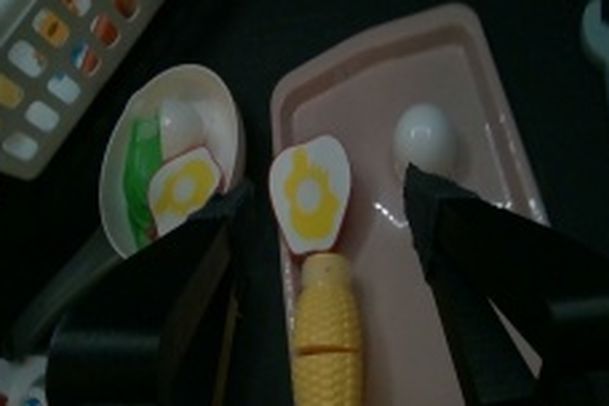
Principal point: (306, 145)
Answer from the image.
Give the corn's coordinates in the camera frame, in centimeters, with axes x right, y up, z backward.
[1.2, -7.9, -22.0]

